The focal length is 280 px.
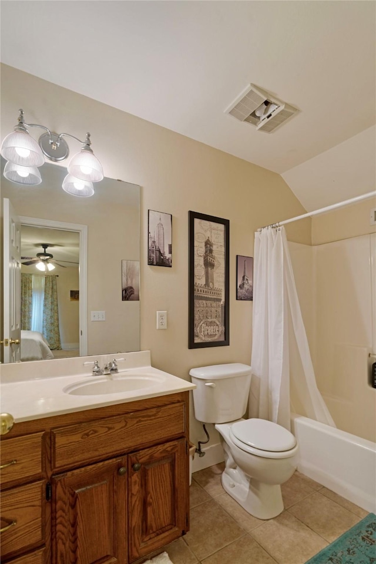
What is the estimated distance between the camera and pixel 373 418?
225 centimetres

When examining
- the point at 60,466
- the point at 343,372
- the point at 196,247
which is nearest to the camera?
the point at 60,466

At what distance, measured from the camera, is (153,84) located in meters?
1.58

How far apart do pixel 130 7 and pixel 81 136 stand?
26.3 inches

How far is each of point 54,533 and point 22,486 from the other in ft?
0.74

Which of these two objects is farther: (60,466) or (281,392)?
(281,392)

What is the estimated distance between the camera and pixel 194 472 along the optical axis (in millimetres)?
1966

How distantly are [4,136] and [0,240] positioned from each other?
1.75ft

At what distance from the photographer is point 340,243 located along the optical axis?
262 centimetres

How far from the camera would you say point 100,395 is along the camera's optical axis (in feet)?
3.76

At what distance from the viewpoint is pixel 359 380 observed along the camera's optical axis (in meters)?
2.38

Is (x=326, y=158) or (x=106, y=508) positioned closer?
(x=106, y=508)

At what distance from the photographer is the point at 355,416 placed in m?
2.37

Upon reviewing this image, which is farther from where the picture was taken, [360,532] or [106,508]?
[360,532]

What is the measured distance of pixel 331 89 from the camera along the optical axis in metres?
1.62

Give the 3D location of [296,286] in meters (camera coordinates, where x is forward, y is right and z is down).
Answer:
(2.67, 1.05, 0.04)

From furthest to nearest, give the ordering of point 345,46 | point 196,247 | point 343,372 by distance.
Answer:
point 343,372 > point 196,247 > point 345,46

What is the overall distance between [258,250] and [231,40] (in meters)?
1.40

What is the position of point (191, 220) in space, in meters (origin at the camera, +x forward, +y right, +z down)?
(2.01, 0.02, -0.45)

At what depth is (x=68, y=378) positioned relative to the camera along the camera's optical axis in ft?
4.76

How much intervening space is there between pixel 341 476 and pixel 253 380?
78cm

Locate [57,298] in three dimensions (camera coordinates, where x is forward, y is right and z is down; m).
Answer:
(1.51, -0.72, 0.09)

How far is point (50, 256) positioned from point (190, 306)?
3.14 ft
